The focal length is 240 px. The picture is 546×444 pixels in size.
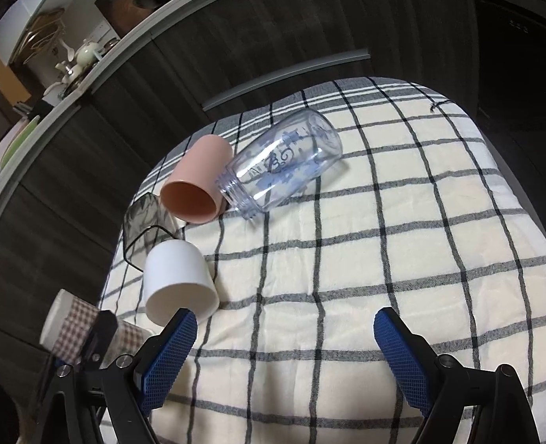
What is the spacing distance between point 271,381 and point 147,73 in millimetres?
910

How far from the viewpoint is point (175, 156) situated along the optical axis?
461mm

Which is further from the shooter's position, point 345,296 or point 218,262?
point 218,262

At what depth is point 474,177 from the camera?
179 mm

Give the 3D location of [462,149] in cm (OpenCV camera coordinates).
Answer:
(20.9, -8.8, 20.2)

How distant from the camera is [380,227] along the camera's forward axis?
0.646 ft

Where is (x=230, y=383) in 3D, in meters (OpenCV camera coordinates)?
(-0.038, 0.133, 0.167)

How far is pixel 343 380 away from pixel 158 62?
2.986ft

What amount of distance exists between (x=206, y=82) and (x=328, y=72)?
0.398 metres

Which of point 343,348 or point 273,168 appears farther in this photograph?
point 273,168

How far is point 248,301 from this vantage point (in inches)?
8.18

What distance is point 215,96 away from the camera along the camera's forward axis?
0.745 meters

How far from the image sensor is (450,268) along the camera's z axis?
15.0 cm

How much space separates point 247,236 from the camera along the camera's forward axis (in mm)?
253

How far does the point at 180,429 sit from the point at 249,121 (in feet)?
1.471

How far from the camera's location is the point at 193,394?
0.562ft

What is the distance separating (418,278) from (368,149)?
0.159 metres

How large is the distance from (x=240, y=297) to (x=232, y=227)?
0.280ft

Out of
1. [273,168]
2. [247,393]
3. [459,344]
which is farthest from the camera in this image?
[273,168]

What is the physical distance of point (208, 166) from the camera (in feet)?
0.884

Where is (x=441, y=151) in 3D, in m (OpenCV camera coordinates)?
(0.183, -0.083, 0.213)

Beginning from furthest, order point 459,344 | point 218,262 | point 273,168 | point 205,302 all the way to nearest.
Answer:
point 218,262
point 273,168
point 205,302
point 459,344

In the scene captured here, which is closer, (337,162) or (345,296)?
(345,296)
